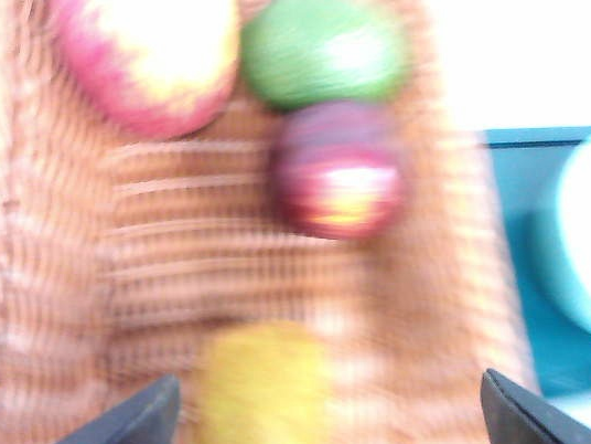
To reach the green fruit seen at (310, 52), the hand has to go left.
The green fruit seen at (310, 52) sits 21.6 cm from the camera.
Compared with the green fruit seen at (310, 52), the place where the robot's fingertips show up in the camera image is lower.
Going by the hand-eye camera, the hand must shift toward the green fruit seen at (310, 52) up.
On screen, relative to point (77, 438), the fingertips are higher.
